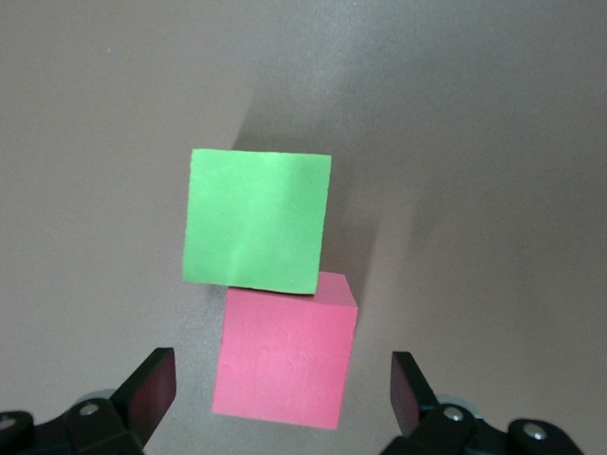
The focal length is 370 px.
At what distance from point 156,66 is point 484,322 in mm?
246

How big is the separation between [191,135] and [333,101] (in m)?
0.084

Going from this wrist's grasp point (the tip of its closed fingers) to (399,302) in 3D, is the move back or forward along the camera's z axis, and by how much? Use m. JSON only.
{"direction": "forward", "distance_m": 0.059}

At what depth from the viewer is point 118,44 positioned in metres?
0.207

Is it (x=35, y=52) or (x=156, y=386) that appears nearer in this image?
(x=156, y=386)

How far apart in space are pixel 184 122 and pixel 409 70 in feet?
0.433

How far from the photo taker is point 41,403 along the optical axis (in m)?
0.232

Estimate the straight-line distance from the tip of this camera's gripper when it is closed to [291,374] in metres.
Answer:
0.006

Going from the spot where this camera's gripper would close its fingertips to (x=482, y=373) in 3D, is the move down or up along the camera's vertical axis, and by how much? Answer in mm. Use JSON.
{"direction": "down", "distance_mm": 26}

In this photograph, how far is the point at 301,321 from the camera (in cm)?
16.4

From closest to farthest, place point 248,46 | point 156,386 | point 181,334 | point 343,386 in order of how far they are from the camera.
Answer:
point 156,386 < point 343,386 < point 248,46 < point 181,334

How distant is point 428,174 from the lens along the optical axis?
21.4 cm

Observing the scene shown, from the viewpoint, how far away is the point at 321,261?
22.0cm

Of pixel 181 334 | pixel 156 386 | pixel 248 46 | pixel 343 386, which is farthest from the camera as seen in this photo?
pixel 181 334

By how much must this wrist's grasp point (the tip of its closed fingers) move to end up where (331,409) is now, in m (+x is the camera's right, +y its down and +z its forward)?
(0.022, 0.020, 0.005)

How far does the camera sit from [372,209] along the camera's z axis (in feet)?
0.711

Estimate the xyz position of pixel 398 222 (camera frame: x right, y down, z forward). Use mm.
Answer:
(55, -5, 217)

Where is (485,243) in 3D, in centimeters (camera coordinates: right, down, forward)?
(10.6, 0.7, 21.8)

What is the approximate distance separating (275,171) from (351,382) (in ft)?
0.482

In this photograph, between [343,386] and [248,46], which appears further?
[248,46]

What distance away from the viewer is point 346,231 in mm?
218

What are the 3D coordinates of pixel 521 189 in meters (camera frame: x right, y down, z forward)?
(0.126, -0.025, 0.214)

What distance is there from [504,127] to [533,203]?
0.048 meters

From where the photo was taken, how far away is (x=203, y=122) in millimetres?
211

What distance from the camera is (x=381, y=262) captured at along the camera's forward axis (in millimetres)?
220

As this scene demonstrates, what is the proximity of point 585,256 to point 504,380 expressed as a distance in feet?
0.296

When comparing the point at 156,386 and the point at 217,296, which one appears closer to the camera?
the point at 156,386
